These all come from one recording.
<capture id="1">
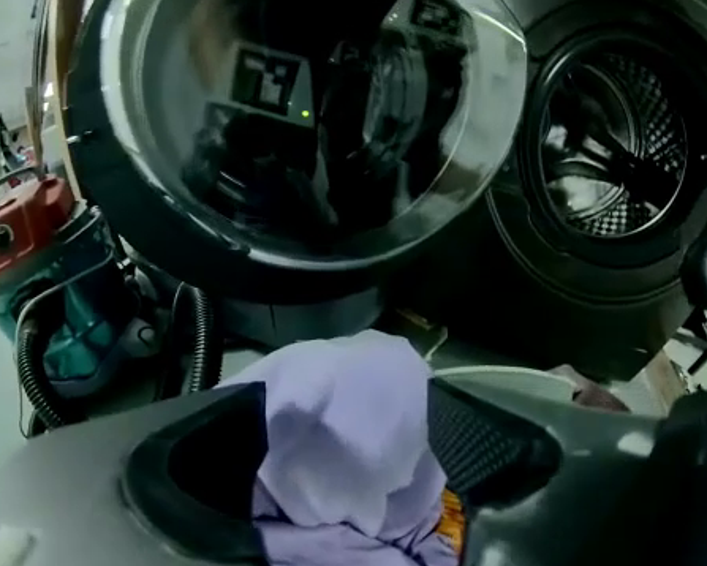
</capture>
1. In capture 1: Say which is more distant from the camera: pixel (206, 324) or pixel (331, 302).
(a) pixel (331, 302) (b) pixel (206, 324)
a
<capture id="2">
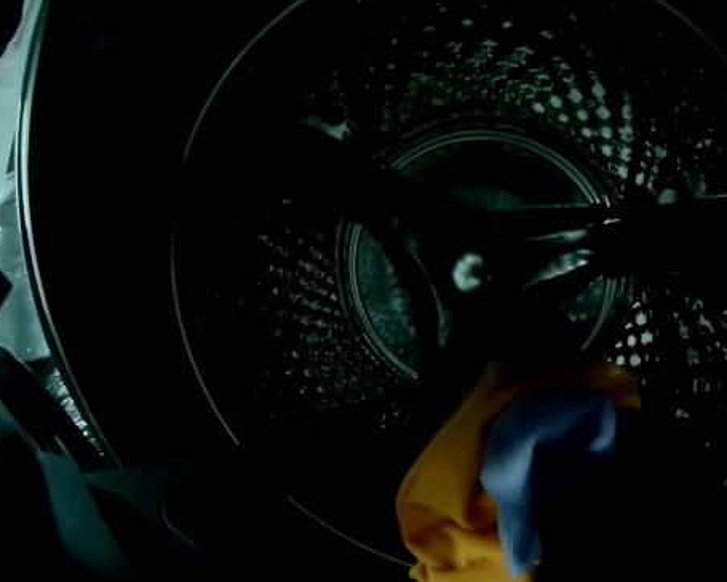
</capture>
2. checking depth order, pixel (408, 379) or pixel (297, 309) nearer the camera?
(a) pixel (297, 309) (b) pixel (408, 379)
a
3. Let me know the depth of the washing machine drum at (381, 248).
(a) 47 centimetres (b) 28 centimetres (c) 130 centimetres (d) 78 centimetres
a
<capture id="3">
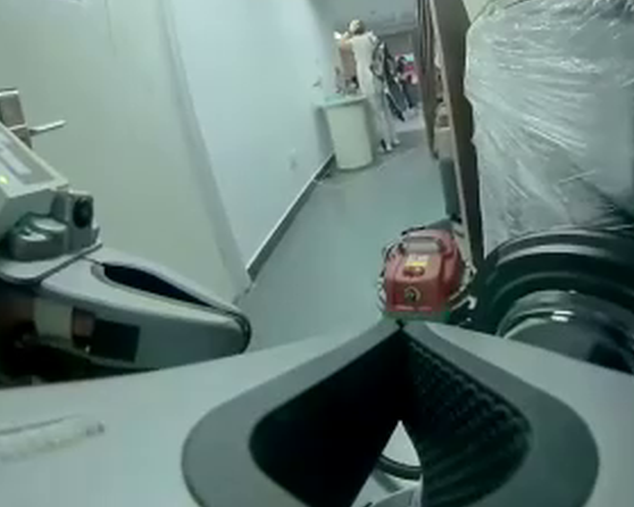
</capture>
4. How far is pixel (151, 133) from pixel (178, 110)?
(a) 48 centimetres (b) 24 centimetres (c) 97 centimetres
b
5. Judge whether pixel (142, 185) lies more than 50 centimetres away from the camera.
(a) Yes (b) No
a
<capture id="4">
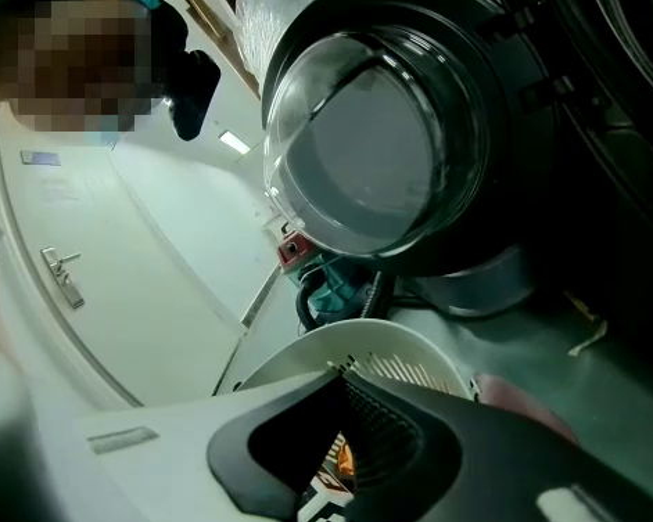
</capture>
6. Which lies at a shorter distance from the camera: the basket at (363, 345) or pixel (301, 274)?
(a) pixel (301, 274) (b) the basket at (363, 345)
b
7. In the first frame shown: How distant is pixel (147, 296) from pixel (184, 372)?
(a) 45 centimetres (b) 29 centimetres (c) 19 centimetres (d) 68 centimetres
b
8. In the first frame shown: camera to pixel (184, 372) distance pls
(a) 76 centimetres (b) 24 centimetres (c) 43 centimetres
c
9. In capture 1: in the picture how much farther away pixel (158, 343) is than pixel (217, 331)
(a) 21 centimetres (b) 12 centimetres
b
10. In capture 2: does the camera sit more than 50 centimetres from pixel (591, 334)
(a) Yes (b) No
b
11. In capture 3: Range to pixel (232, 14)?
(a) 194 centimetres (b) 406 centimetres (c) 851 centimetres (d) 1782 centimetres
a
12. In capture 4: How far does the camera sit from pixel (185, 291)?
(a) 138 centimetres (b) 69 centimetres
a
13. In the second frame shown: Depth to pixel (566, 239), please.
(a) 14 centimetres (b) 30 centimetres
b
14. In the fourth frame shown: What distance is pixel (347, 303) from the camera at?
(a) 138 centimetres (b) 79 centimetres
b
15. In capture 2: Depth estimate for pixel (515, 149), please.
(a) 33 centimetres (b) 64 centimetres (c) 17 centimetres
a
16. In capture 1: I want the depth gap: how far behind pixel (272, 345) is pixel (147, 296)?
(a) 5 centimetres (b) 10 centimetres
b
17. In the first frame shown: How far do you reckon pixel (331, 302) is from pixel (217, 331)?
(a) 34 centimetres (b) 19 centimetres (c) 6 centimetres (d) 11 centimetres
b
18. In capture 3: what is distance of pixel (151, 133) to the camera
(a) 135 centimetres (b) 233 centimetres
a
